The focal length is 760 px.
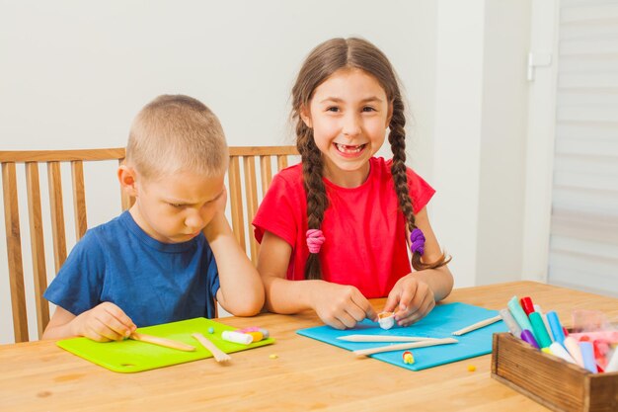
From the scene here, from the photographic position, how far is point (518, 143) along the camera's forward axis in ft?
10.6

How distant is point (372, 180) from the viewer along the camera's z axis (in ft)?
5.35

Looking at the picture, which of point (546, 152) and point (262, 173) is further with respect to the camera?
point (546, 152)

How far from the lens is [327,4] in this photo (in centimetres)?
294

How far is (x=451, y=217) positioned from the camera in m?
3.26

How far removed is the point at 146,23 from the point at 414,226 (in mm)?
1359

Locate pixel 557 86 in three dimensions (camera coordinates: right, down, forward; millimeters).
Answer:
(1004, -483, 3078)

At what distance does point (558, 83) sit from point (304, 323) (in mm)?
2223

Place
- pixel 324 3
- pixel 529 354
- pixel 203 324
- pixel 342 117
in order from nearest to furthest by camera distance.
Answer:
pixel 529 354 < pixel 203 324 < pixel 342 117 < pixel 324 3

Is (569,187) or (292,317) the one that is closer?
(292,317)

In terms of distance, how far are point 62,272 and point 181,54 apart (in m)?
1.43

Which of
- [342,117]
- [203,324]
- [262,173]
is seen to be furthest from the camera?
[262,173]

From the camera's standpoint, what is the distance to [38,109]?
228 centimetres

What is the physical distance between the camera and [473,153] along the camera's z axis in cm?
313

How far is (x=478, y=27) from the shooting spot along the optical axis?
3.06m

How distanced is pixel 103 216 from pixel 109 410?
1.70m

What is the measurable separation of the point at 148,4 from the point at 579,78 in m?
1.67

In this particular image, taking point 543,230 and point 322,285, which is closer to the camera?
point 322,285

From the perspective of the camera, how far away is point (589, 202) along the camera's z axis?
2980 mm

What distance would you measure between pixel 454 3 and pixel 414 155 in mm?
654

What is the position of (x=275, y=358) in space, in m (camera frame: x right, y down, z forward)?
(-0.04, 0.20, 1.01)

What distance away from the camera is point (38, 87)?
2277 millimetres

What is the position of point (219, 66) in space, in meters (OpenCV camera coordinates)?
(-0.31, -0.49, 2.67)
